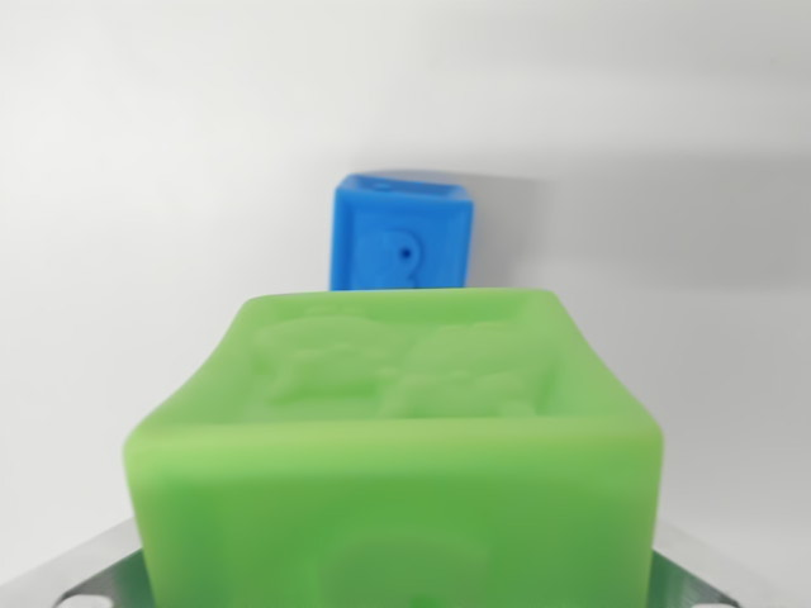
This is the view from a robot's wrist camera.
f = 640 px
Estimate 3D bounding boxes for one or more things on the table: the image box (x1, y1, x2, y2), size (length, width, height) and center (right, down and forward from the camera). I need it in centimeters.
- blue block: [331, 175, 473, 290], [5.3, 4.3, 5.2], [-0.1, -3.1, 27.7] cm

